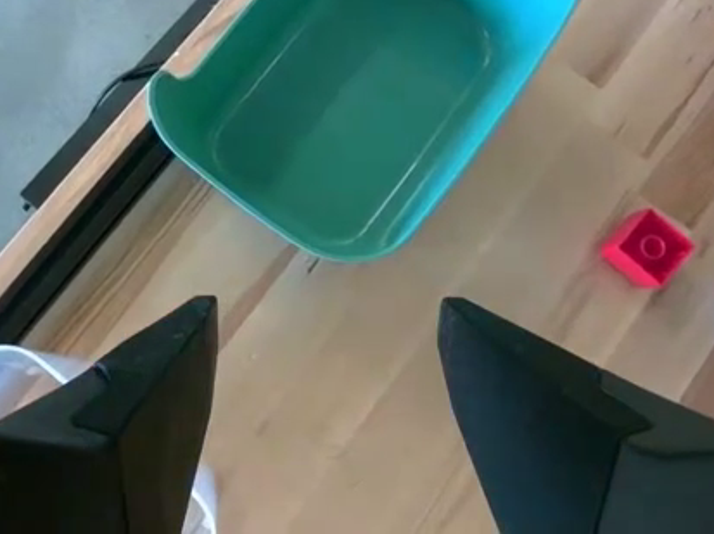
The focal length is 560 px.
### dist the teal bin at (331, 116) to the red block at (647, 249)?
Roughly 20 cm in a straight line.

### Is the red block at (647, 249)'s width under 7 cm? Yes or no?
Yes.

